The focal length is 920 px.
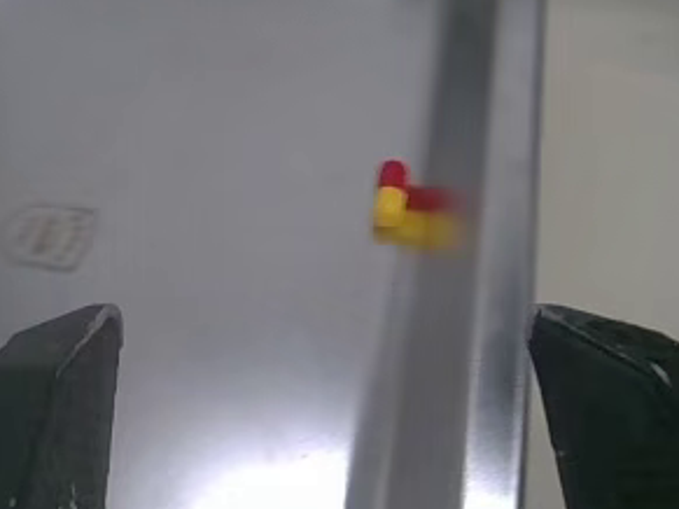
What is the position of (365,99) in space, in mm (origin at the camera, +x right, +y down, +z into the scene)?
(7, -43, 255)

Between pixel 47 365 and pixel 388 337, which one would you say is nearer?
pixel 47 365

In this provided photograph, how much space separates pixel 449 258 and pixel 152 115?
98mm

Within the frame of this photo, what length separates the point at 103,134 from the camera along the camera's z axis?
0.810ft

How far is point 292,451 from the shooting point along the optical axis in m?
0.19

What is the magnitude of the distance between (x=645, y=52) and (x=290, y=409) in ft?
0.51

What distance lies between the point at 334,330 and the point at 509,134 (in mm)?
59

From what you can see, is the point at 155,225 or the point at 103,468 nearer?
the point at 103,468

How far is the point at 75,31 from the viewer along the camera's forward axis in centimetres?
27.1

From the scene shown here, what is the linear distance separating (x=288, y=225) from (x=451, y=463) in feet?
0.28

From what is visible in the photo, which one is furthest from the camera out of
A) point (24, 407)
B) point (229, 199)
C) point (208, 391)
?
point (229, 199)

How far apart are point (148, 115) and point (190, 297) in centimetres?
6.2

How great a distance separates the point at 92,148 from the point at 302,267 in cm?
6.9

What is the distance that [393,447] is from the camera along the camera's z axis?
0.608 ft

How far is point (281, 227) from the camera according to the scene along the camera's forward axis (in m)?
0.23

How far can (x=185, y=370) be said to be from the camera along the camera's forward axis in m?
0.20

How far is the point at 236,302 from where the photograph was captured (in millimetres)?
216

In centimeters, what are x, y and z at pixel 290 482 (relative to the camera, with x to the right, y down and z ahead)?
(-1.0, 4.6, 18.7)

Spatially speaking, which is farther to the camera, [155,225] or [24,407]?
[155,225]

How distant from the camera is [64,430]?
0.07 meters

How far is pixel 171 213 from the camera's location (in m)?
0.23

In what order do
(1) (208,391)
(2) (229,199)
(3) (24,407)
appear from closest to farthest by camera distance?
1. (3) (24,407)
2. (1) (208,391)
3. (2) (229,199)

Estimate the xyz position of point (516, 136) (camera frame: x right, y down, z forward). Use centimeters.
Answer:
(3.9, -2.7, 21.1)
